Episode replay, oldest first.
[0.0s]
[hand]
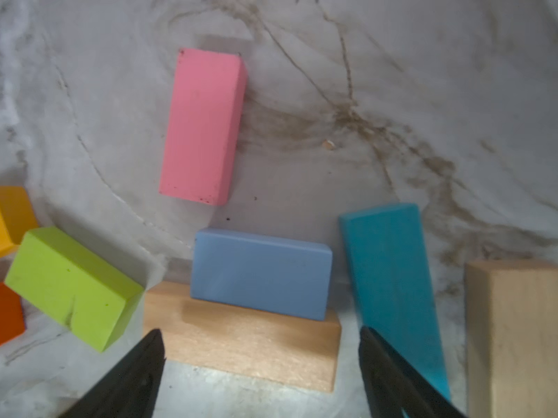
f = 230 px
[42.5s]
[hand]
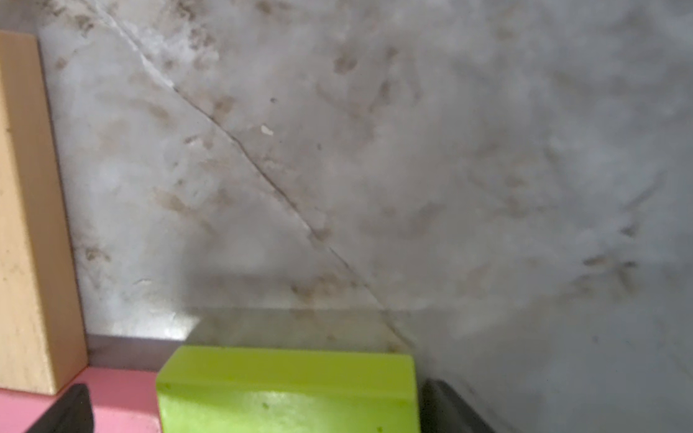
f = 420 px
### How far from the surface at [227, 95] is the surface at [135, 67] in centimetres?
2.5cm

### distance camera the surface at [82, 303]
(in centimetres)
11.2cm

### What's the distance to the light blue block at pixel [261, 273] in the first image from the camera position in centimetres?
10.1cm

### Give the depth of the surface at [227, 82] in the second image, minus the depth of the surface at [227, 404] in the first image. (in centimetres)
-2.8cm

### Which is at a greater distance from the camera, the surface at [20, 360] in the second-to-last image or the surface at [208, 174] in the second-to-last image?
the surface at [20, 360] in the second-to-last image

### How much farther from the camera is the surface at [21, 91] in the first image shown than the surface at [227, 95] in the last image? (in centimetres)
2.2cm

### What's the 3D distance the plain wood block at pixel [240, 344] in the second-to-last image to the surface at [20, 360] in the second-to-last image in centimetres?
13.3cm

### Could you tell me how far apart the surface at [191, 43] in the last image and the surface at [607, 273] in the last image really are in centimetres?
9.9cm

